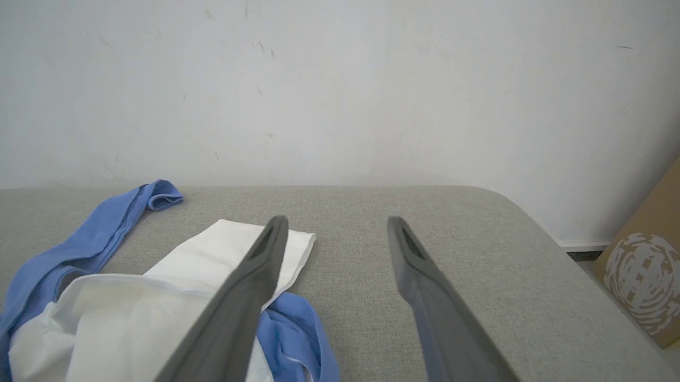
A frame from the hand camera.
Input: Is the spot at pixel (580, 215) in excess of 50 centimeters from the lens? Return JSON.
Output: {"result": true}
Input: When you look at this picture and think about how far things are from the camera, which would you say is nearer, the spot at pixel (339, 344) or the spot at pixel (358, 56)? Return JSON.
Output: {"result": "spot at pixel (339, 344)"}
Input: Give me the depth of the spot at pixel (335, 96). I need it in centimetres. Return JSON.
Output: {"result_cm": 50}
